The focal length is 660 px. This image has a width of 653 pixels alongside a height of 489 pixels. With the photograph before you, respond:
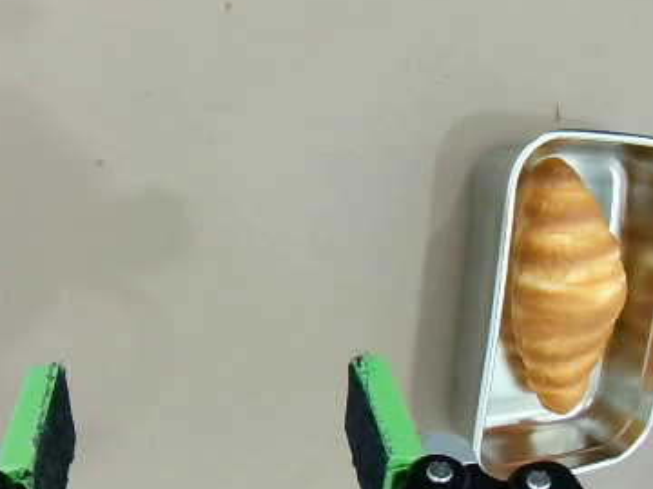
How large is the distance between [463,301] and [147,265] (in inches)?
6.73

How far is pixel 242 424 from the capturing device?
1.125ft

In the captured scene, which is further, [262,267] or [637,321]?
[637,321]

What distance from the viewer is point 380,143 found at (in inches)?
13.16

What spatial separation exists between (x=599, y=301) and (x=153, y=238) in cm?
23.1

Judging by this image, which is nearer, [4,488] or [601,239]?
[4,488]

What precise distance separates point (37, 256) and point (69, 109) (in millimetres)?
74

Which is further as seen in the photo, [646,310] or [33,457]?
[646,310]

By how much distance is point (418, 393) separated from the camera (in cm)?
36.7

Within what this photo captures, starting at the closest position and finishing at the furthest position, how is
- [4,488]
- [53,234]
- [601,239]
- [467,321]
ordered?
[4,488]
[53,234]
[601,239]
[467,321]

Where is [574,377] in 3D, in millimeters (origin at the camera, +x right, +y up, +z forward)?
(141, -75, 351)

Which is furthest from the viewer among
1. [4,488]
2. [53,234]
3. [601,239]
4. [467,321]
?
[467,321]

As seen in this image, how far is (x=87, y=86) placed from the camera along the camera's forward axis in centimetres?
29.2

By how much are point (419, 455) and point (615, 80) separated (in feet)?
1.084

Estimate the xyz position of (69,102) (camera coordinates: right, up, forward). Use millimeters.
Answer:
(-121, 68, 291)

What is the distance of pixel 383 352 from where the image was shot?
35.6cm

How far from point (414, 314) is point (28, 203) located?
20.9cm

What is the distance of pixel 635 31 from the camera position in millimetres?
366

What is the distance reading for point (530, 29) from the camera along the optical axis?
0.346 metres

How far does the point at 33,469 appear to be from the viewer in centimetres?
9.9

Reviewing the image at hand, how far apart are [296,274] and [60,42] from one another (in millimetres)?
164

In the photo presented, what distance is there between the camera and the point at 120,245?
0.310 meters

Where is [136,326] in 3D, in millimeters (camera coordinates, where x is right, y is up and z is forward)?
(-94, -42, 319)
